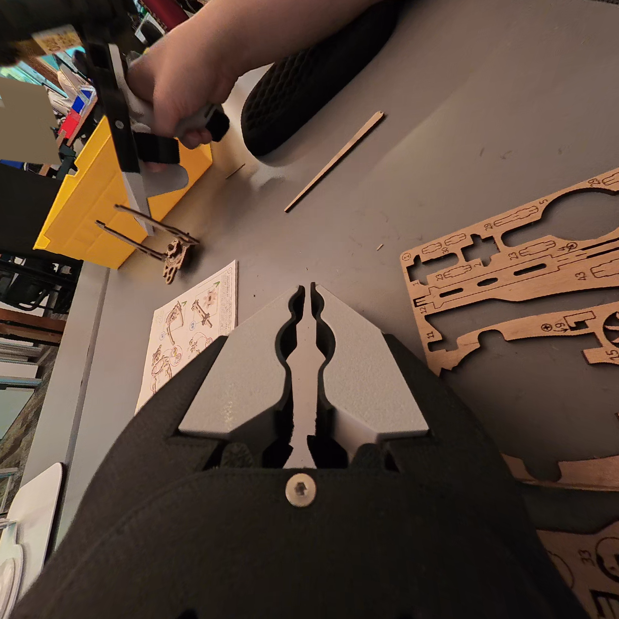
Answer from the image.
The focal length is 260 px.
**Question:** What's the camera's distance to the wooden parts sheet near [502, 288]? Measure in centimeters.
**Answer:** 11.6

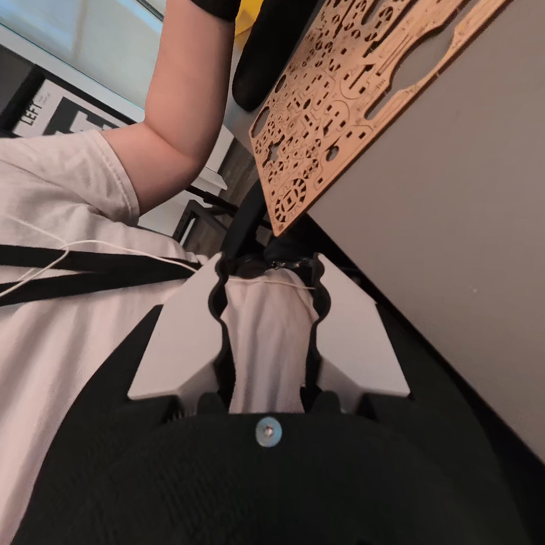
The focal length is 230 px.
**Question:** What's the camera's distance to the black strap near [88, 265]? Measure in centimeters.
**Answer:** 18.0

